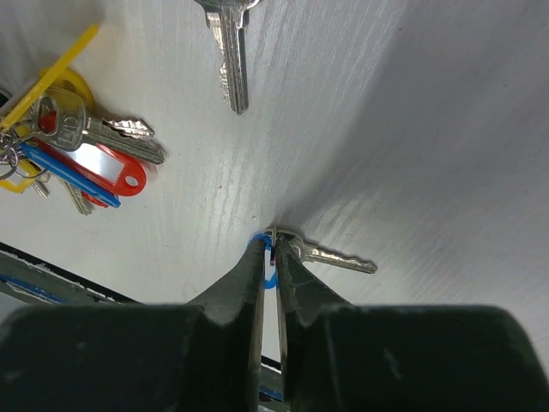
What's the distance from my viewpoint to point (267, 291)? (in m) Leave out the unit.
0.196
Tell me the distance from the viewpoint to point (46, 206). (in m) Leave out the unit.
0.211
How far into the scene is point (186, 140), counting from the camera? (in m) Leave out the unit.
0.132
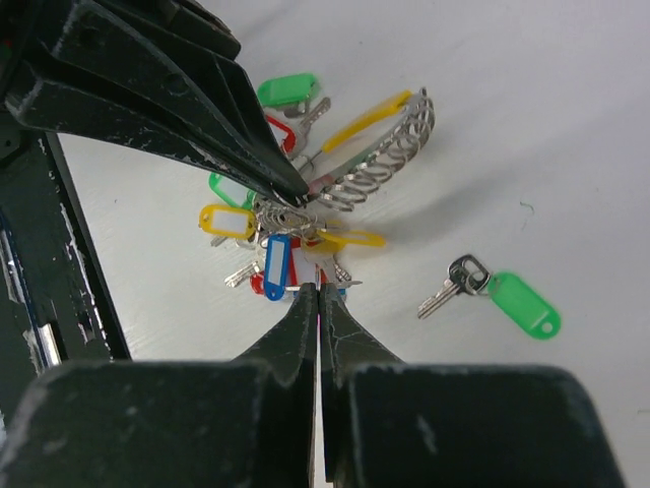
What's the distance from my viewpoint to point (186, 340)? (in m) Leave out the unit.
0.296
Tell me the distance from the viewpoint to point (510, 403). (in m) Leave out the unit.
0.031
How far into the scene is point (371, 17), counting from the camera? (in m) Leave out the unit.
0.292
